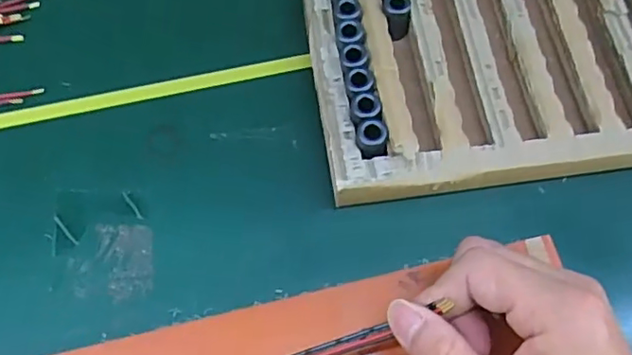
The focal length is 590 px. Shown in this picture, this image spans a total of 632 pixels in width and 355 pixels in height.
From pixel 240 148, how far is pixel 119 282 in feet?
0.342

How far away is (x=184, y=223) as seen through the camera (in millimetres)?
345

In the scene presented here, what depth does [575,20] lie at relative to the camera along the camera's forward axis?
0.375 m

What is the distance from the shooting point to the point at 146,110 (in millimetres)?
376

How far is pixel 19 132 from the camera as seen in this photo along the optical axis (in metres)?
0.368

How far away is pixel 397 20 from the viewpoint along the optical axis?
0.373m

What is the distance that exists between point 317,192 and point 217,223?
6.1 centimetres

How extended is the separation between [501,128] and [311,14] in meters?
0.139

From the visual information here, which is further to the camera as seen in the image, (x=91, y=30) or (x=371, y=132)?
(x=91, y=30)

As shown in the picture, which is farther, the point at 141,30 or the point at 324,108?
the point at 141,30

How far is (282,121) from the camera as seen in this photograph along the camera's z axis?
0.372 m

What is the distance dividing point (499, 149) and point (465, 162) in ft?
0.069

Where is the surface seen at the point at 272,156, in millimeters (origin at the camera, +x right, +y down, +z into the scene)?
(-27, -13, 363)

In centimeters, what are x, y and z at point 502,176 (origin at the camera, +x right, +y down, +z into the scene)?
(10.7, -0.1, 33.5)

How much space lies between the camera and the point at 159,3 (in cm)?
41.4

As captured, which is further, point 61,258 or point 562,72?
point 562,72

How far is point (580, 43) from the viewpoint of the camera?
367 millimetres

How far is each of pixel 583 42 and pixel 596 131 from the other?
0.202 ft

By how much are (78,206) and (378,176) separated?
174 millimetres

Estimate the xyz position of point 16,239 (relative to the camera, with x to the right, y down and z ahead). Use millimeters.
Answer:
(-168, 35, 338)

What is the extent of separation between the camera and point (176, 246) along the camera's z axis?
1.111ft

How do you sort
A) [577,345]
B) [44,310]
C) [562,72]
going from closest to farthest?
1. [577,345]
2. [44,310]
3. [562,72]

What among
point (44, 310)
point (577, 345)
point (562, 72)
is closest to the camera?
point (577, 345)
